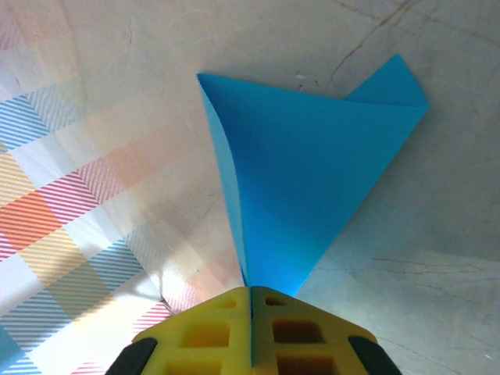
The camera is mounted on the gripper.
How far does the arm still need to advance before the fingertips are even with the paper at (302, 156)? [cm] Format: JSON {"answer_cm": 1.2}
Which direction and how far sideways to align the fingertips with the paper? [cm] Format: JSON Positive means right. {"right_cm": 1.4}
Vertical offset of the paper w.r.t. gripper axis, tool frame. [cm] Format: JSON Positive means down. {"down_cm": -4.3}
